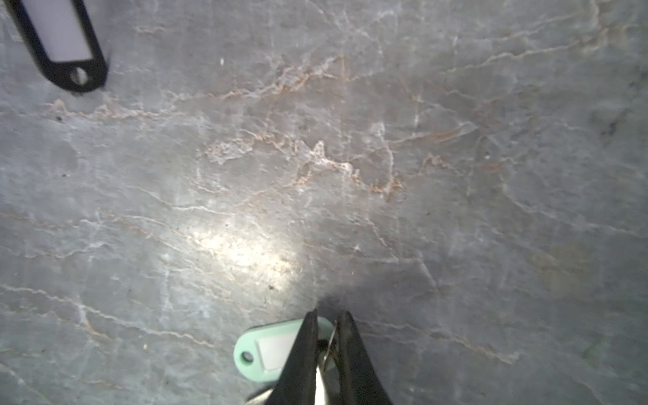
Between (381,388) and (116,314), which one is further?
(116,314)

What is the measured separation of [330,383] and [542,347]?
8.7 cm

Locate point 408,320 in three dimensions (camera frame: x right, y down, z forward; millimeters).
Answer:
(34, 49, 94)

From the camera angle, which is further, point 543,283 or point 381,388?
point 543,283

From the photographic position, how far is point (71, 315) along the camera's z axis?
0.11 m

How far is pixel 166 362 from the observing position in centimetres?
10.8

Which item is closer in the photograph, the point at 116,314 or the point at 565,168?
the point at 565,168

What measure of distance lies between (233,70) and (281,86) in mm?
23

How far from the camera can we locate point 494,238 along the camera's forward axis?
0.293ft

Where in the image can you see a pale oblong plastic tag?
(267,346)

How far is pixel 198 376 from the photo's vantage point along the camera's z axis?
4.18 inches

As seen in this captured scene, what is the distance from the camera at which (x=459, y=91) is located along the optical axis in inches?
3.46

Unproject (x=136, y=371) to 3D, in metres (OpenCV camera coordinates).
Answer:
(-0.092, 0.080, 0.110)

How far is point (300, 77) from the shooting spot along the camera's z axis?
0.09m

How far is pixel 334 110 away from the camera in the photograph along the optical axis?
0.306ft

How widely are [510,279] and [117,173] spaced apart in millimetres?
175

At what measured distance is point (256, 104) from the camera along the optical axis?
0.317ft

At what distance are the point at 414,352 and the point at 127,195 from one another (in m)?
0.14
